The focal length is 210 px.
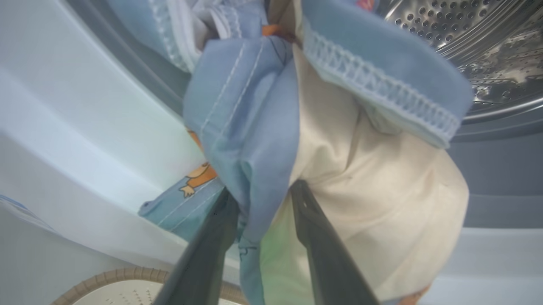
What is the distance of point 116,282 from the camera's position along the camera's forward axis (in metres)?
0.18

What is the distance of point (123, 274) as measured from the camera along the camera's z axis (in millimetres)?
182

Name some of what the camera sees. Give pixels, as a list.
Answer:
- garment (254,127)
